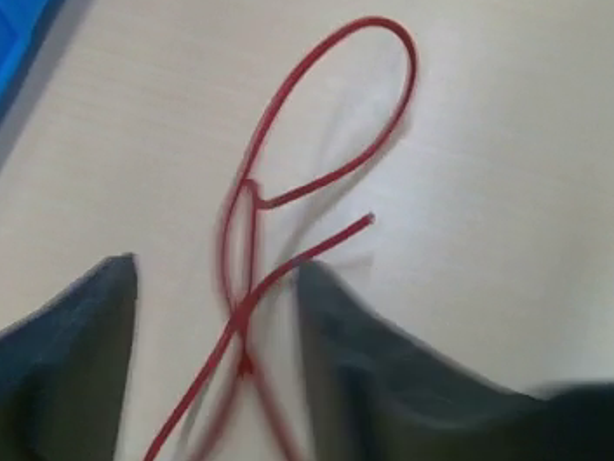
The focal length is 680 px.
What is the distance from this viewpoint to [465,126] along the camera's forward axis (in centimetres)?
25.1

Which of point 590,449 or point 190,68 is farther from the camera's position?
point 190,68

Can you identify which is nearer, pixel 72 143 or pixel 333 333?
pixel 333 333

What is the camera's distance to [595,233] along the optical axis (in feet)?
0.782

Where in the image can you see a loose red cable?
(239, 319)

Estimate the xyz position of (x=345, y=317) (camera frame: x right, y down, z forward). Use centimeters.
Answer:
(0.6, 1.3, 10.8)

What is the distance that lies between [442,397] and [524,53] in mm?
210

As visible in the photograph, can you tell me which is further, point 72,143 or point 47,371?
point 72,143

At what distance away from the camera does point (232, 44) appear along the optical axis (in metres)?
0.266

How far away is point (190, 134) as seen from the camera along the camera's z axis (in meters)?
0.257

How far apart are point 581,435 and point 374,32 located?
24.5cm

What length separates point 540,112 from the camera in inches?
9.87

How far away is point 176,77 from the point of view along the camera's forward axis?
264 mm

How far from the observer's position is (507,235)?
0.788 ft

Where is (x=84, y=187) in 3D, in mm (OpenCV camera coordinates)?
(-86, -17, 255)

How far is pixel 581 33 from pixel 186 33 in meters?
0.150

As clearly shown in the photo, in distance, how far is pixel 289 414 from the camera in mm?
229

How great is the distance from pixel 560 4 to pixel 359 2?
75 millimetres
